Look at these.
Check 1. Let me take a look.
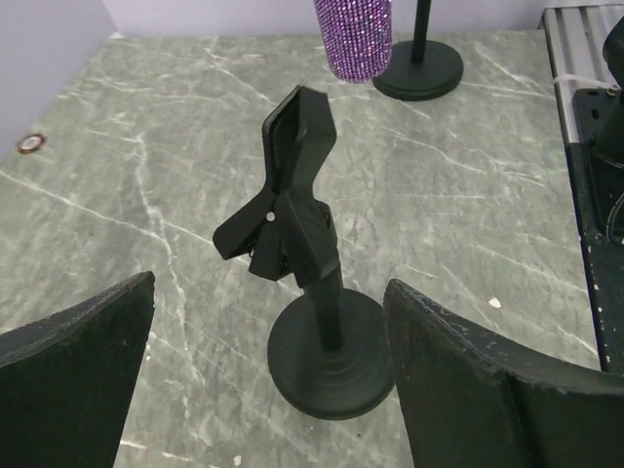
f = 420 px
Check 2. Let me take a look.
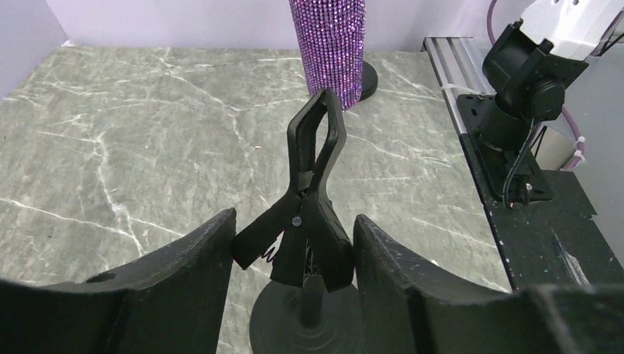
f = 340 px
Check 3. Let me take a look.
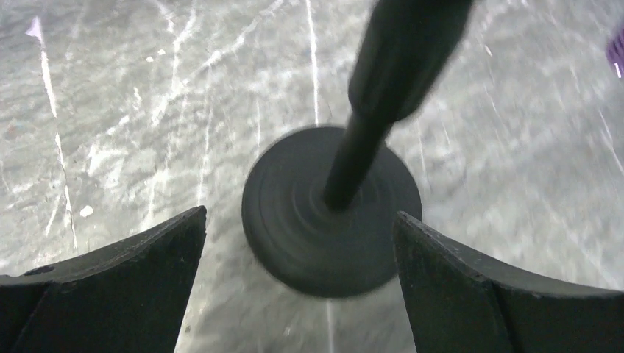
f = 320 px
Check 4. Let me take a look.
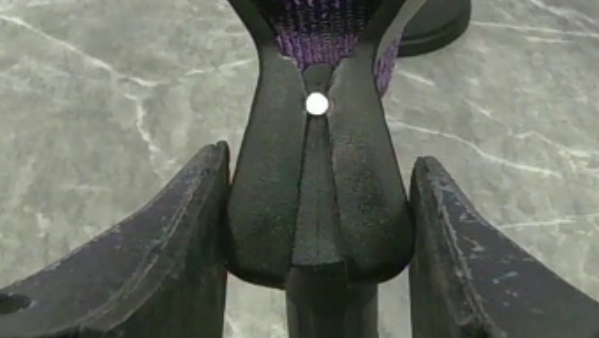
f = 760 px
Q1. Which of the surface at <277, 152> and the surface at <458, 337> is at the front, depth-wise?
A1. surface at <458, 337>

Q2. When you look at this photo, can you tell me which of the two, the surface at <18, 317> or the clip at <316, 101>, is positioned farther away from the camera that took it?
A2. clip at <316, 101>

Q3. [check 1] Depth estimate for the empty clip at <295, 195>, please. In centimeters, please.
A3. 16.8

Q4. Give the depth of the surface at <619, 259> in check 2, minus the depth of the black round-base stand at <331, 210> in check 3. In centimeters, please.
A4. 16.1

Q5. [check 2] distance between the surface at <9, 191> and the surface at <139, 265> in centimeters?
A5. 45.9

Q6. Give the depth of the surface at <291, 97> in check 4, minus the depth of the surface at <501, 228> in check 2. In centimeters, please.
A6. -24.3

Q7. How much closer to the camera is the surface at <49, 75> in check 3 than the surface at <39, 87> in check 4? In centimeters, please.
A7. 27.6

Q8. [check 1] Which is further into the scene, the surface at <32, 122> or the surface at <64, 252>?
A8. surface at <32, 122>

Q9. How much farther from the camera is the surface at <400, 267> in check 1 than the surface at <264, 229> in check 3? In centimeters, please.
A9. 21.3

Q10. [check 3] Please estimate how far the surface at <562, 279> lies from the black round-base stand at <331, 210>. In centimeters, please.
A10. 15.2

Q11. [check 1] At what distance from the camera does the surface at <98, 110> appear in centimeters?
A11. 60.1

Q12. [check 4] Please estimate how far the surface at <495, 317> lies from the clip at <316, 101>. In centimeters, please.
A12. 6.3

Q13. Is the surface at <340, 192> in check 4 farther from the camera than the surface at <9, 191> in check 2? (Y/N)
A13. N

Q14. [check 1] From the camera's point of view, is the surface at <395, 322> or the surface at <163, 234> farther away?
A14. surface at <163, 234>

